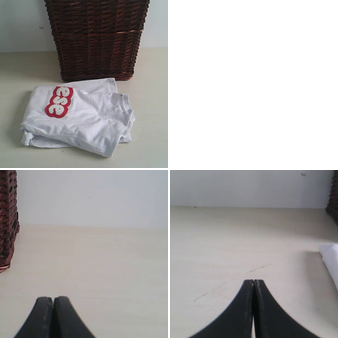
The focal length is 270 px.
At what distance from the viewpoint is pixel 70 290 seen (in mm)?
467

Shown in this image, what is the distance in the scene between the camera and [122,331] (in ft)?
1.325

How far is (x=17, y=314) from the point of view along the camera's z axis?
400 mm

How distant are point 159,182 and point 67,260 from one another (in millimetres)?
308

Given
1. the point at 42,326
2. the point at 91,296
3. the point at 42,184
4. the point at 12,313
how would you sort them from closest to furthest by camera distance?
1. the point at 42,326
2. the point at 12,313
3. the point at 91,296
4. the point at 42,184

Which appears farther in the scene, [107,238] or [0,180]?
[107,238]

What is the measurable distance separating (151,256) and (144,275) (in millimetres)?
83

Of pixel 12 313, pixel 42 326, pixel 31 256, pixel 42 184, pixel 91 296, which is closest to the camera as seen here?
pixel 42 326

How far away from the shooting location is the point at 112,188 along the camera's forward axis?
2.208 feet

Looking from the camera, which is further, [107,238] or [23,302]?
[107,238]

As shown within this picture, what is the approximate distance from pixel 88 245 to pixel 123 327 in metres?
0.248

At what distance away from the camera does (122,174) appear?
65.6 cm

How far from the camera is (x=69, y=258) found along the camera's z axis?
557mm

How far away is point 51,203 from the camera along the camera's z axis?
0.680 meters

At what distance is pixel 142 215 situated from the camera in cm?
71.9

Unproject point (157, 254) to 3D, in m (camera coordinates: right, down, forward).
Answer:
(0.158, -0.001, 0.623)

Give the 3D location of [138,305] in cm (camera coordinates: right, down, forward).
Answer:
(8.6, 8.2, 45.9)

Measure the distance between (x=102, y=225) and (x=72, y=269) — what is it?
23.5cm

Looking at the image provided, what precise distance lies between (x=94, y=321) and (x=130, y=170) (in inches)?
15.42

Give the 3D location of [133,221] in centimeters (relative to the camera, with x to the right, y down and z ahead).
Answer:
(12.6, -8.4, 72.6)

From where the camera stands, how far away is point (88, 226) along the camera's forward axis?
0.715 m

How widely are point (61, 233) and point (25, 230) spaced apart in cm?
8.9

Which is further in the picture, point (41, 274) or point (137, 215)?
point (137, 215)
